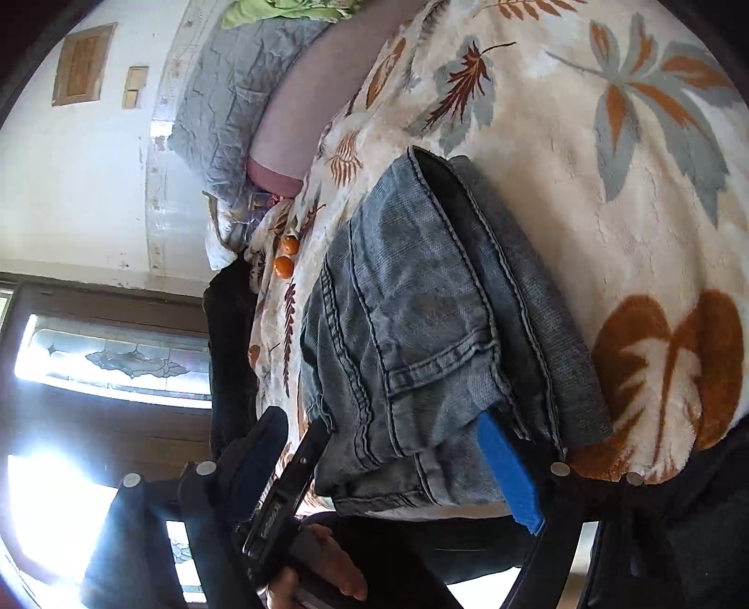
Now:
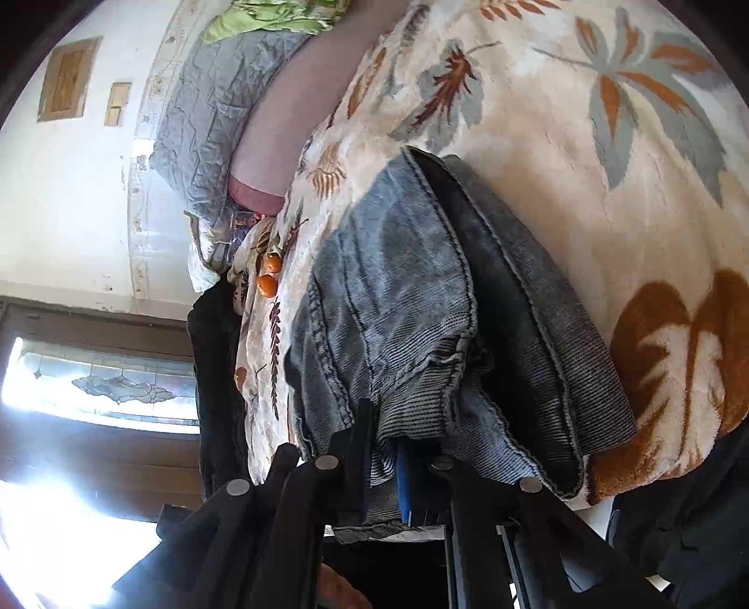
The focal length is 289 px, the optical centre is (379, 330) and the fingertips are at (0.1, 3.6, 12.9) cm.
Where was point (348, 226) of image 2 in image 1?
[357, 216]
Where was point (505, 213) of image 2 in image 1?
[505, 219]
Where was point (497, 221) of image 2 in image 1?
[497, 226]
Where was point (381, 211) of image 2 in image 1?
[382, 201]
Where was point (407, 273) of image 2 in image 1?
[406, 258]
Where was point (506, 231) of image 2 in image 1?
[505, 236]
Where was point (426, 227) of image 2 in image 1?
[422, 215]
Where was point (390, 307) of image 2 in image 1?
[393, 290]
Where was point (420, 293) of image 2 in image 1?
[423, 278]
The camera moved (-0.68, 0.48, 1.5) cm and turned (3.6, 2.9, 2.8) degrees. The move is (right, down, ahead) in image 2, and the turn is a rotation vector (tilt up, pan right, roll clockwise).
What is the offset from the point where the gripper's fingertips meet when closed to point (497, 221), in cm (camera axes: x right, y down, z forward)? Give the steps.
Match in image 1: (497, 226)
Lens distortion: too large to triangulate
Depth by eye ≈ 12.4 cm
Right of the camera ≈ 5.7 cm
Down from the camera ≈ -5.3 cm
From the fingertips = (right, down, depth) - fingertips = (5.7, -5.3, 12.4) - (0.1, 3.6, 12.9) = (5.6, -8.9, -0.5) cm
Would closing now pinch that exact spot? no
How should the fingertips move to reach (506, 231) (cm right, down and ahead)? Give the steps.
Match in image 1: (505, 236)
Lens distortion: too large to triangulate
Depth by eye ≈ 12.0 cm
Right of the camera ≈ 6.0 cm
Down from the camera ≈ -4.7 cm
From the fingertips = (right, down, depth) - fingertips = (6.0, -4.7, 12.0) - (0.1, 3.6, 12.9) = (5.9, -8.3, -0.9) cm
Would closing now pinch that exact spot? no
